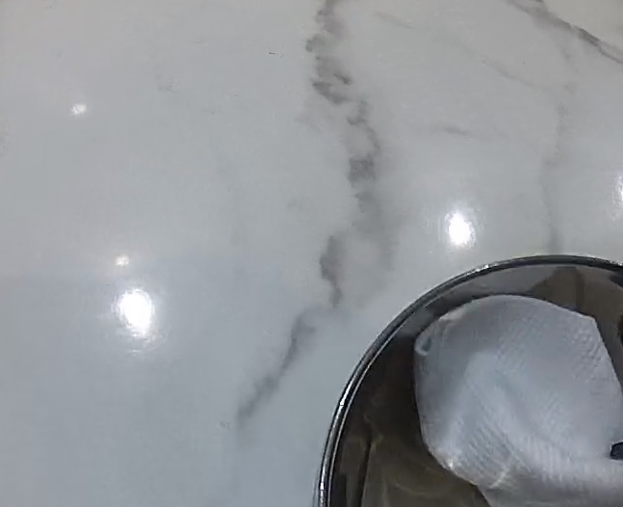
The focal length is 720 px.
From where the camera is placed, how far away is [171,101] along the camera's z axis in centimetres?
29.6

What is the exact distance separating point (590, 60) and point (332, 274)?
208mm

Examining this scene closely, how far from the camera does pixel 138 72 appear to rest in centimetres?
30.7

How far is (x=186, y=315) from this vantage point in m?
0.231

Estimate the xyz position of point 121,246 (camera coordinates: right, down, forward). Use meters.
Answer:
(-0.066, -0.004, 0.246)

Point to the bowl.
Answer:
(341, 418)

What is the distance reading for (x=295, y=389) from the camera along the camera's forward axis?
21.7 cm

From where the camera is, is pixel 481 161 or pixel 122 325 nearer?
pixel 122 325

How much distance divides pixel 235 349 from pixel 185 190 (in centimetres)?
7.1

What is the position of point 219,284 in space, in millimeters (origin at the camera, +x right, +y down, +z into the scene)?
(-31, 10, 239)

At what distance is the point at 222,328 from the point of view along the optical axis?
0.749 ft

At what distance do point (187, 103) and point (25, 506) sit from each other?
0.175 m

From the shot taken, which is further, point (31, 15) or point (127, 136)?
point (31, 15)

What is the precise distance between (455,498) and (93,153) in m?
0.189

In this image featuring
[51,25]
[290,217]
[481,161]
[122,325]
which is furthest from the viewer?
[51,25]

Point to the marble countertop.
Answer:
[51,226]

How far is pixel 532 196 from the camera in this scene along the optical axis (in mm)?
281

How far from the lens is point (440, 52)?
1.103 ft

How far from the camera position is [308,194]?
0.268m
